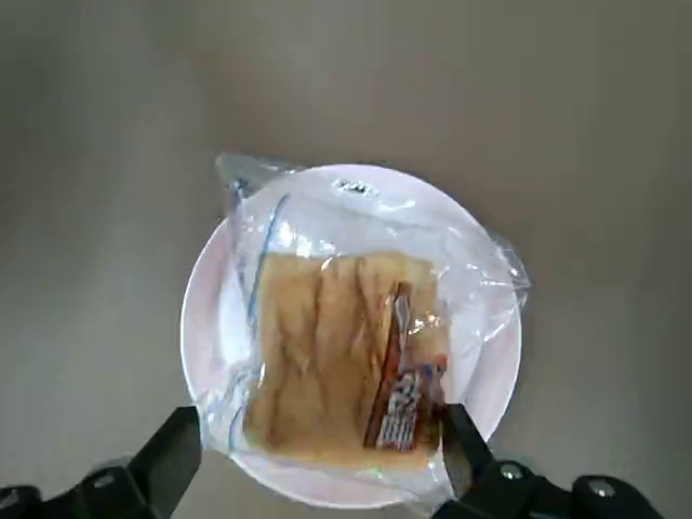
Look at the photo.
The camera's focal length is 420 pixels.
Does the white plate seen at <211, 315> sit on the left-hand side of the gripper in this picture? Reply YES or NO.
YES.

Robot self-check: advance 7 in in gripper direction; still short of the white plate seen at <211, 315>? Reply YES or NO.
NO.

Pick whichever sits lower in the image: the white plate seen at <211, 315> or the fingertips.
In the image, the fingertips appear lower than the white plate seen at <211, 315>.

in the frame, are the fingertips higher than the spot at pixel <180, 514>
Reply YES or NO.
YES.

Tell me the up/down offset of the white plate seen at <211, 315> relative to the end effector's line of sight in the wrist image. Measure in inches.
0.5 in up relative to the gripper axis.

